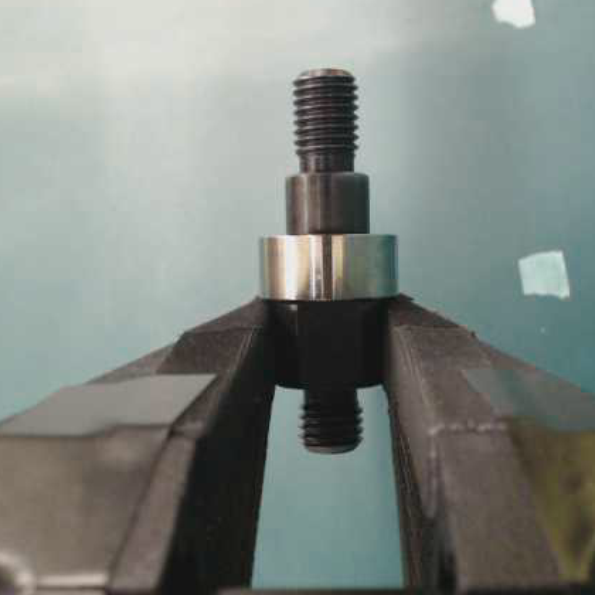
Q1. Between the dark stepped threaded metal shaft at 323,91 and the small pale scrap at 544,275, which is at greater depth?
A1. the small pale scrap

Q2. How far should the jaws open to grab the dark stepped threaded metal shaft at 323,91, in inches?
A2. 0.4 in

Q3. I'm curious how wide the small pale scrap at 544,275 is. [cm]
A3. 1.2 cm

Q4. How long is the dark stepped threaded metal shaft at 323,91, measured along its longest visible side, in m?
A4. 0.017 m

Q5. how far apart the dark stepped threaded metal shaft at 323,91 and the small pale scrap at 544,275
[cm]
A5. 10.3 cm

